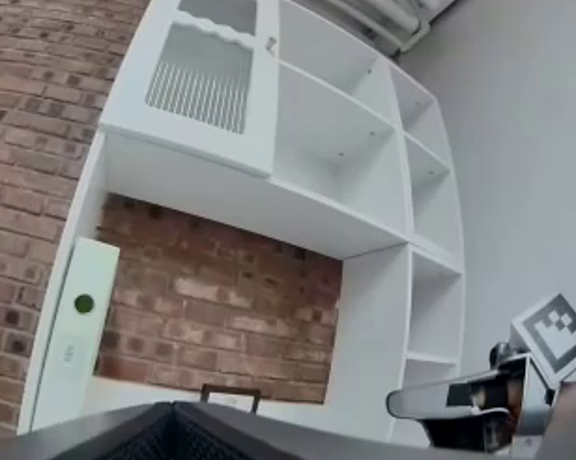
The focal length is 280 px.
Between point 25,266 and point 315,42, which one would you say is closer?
point 25,266

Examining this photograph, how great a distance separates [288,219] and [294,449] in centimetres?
60.3

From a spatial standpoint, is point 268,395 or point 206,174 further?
point 268,395

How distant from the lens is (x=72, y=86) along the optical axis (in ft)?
2.06

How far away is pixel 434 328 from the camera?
852 millimetres

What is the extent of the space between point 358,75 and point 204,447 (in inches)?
45.59

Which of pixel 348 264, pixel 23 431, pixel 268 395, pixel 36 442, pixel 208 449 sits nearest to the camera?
pixel 36 442

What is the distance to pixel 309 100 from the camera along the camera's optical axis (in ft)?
2.45

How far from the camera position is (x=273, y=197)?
1.860 feet

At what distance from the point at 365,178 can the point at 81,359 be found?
84.9cm

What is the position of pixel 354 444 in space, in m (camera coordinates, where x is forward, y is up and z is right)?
(0.075, -0.061, 0.024)

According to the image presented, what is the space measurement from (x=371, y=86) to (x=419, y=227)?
1.595ft

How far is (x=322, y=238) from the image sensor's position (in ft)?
2.48

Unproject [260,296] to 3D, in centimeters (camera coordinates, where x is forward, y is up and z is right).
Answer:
(79.7, -18.7, -7.1)

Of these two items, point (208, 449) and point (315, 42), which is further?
point (315, 42)

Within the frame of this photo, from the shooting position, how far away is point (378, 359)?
2.193ft

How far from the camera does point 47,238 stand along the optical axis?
0.50 metres

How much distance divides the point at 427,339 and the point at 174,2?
1101 mm

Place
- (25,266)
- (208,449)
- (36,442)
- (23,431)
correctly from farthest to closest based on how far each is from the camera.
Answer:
(25,266)
(23,431)
(208,449)
(36,442)

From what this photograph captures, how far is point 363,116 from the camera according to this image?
79.7cm

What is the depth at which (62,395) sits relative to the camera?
23.0cm

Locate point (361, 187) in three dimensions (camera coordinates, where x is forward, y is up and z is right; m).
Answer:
(0.893, 0.125, 0.221)

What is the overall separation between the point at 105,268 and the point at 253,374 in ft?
1.87
